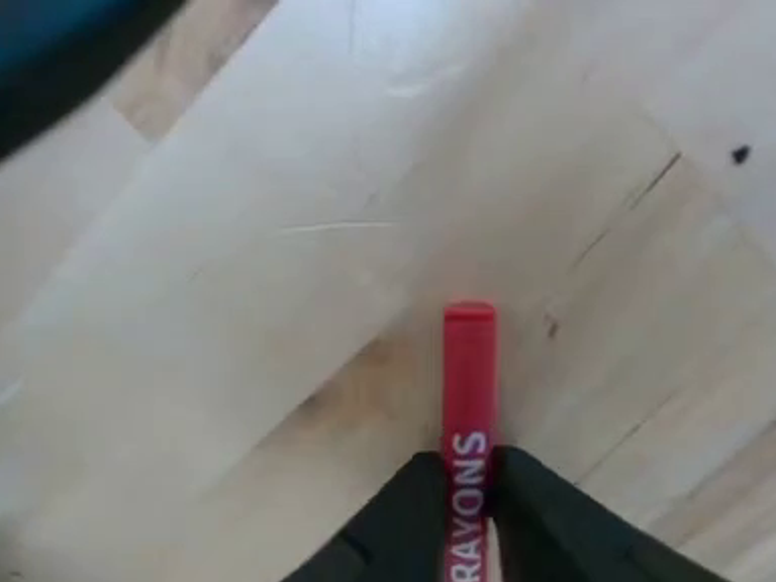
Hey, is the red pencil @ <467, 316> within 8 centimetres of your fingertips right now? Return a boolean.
true
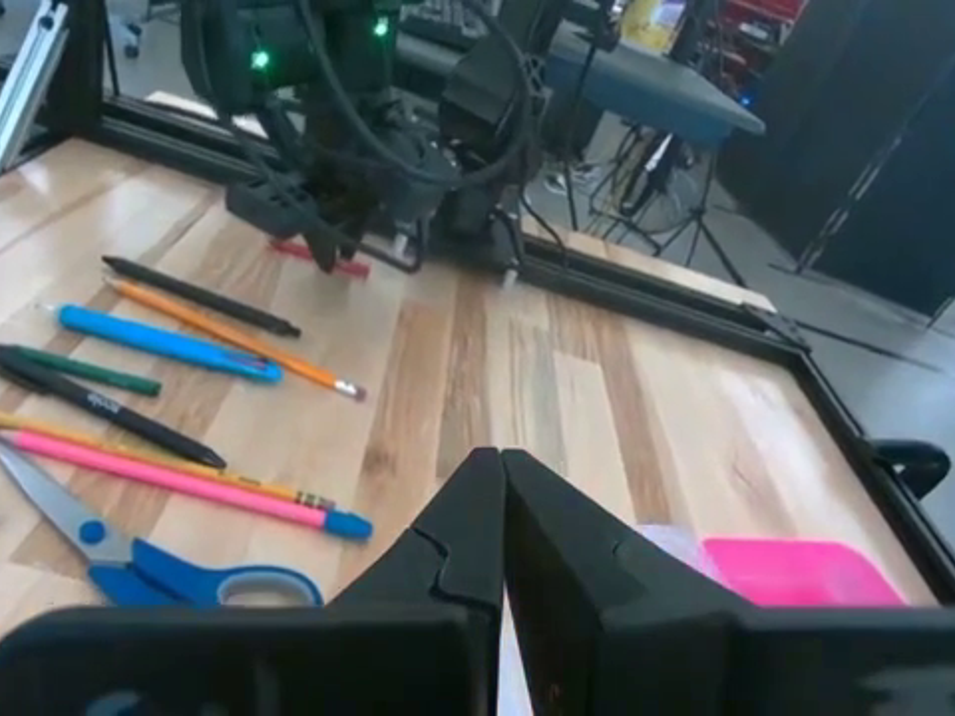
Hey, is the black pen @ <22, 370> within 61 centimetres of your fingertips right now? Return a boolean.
true
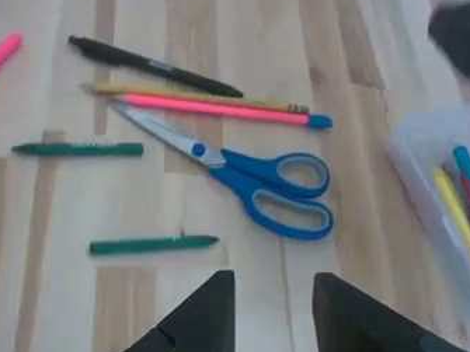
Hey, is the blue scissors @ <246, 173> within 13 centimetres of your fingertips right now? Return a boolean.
false
